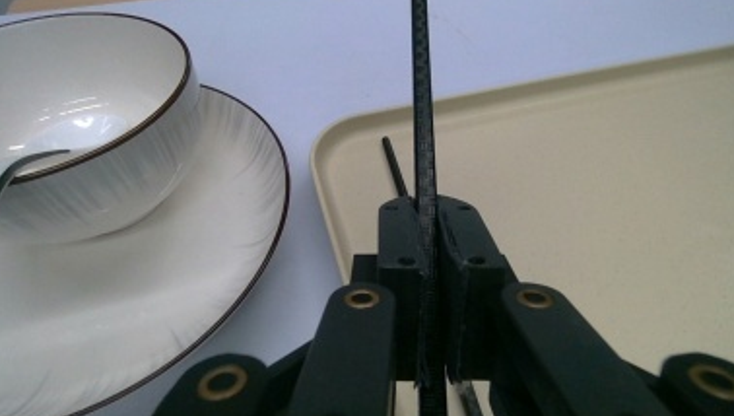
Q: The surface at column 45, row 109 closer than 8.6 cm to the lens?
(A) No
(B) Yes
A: A
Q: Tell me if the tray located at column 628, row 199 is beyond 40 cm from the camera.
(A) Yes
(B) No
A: B
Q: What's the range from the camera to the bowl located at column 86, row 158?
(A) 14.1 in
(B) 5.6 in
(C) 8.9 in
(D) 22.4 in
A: B
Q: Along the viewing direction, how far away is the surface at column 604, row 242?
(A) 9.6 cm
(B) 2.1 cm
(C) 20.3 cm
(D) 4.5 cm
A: C
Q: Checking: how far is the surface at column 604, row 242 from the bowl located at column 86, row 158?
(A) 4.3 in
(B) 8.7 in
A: B
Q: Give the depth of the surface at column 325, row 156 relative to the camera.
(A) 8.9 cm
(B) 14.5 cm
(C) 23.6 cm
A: C
